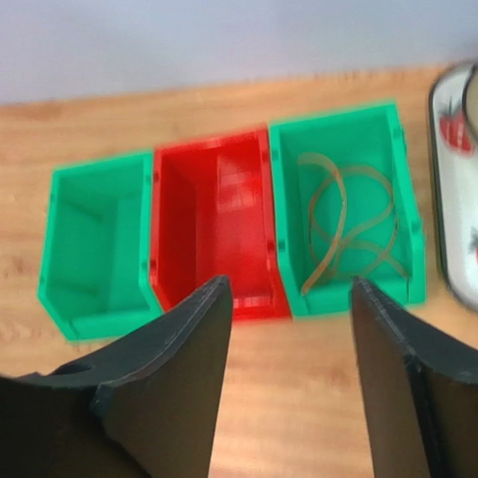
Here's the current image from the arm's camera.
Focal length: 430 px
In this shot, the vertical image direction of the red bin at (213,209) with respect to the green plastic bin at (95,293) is up.
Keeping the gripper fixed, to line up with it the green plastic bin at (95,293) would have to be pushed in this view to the right.
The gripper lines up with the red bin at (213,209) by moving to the left.
